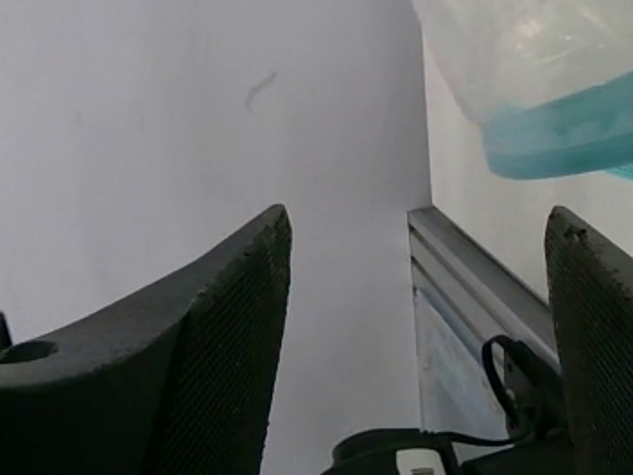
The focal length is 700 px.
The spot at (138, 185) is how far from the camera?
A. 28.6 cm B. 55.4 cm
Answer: B
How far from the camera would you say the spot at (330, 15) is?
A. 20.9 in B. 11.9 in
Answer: A
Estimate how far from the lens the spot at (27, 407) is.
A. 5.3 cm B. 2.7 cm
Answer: A
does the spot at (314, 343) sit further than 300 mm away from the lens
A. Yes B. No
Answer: A
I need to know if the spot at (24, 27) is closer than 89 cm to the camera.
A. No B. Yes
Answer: B
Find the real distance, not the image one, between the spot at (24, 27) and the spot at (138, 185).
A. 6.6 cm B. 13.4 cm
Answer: B
